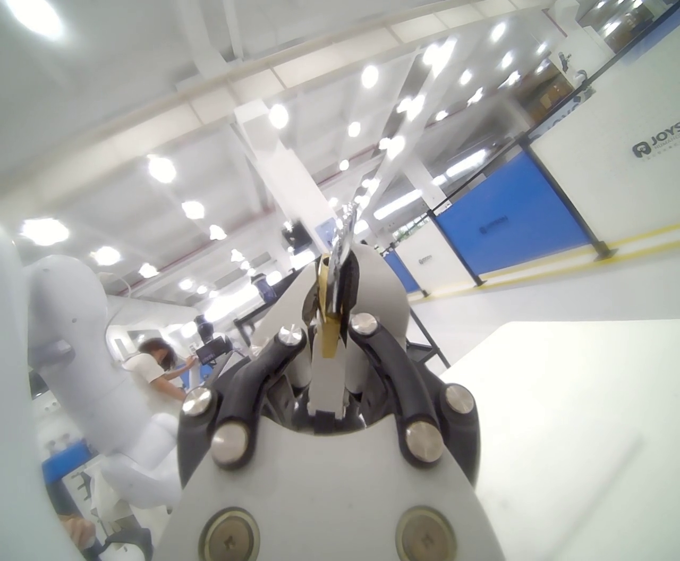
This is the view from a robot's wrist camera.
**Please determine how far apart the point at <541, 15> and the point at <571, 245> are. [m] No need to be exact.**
4.61 m

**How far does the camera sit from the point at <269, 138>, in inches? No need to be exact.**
105 in

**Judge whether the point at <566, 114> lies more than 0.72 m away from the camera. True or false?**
true

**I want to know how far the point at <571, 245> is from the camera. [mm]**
2093 mm

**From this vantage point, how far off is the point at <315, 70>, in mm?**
2687 mm

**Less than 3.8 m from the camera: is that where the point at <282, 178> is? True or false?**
true

